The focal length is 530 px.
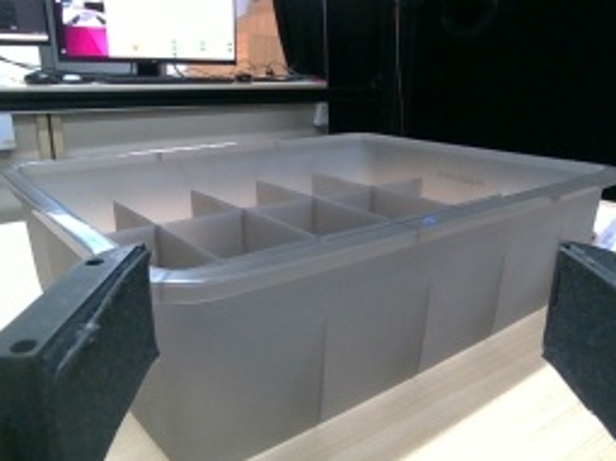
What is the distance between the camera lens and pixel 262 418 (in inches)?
7.31

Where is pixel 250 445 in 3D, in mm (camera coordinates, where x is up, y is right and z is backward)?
(-77, -21, -186)

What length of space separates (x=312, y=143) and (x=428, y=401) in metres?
0.282

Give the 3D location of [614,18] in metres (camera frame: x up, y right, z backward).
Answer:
(0.426, 0.615, -1.061)

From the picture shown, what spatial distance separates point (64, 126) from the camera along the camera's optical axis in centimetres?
133.1

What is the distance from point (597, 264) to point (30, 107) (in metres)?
1.310

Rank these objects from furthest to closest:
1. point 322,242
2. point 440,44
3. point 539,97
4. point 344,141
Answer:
point 440,44 > point 539,97 > point 344,141 > point 322,242

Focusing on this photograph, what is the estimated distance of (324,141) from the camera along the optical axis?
0.468 meters

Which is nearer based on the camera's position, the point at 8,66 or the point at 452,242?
the point at 452,242

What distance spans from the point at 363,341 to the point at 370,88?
4.348ft

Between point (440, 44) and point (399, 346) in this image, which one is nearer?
point (399, 346)

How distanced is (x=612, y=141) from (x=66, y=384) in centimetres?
124.5

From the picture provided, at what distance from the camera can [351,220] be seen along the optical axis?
33.6 centimetres

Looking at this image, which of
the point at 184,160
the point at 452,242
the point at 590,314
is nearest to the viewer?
the point at 590,314

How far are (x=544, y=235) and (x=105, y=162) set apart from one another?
0.898 ft

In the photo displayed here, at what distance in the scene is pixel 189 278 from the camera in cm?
14.6

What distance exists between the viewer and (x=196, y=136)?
1497mm

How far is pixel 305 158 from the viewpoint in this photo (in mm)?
455

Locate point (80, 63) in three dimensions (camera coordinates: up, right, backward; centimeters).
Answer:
(52.6, -71.7, -164.6)

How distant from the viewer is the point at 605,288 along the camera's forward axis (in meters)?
0.080

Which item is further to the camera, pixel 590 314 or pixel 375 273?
pixel 375 273

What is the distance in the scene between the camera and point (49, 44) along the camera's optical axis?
1553 mm

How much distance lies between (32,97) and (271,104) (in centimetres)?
59.2
